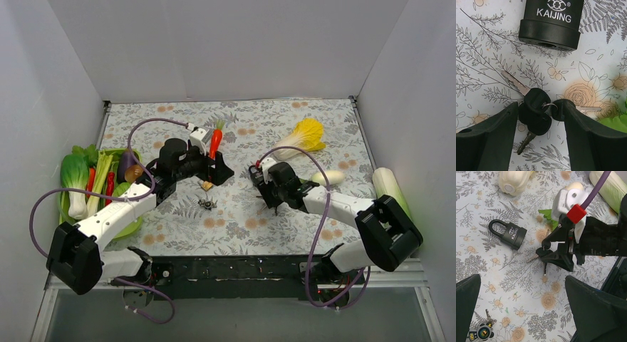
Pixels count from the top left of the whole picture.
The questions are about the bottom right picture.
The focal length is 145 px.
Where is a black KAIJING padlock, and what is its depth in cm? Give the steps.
Pixel: (508, 234)
Endpoints: (488, 225), (523, 240)
Apparent size = sqrt((523 - 488)^2 + (240 - 225)^2) = 38 px
Actual size: about 8.7 cm
Distance from the camera = focal length * actual size / apparent size = 145 * 8.7 / 38 = 33.2 cm
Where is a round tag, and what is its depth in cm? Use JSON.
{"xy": [483, 332], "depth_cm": 26.6}
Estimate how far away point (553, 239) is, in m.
0.350
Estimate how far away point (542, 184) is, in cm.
45.8
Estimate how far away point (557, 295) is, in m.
0.372
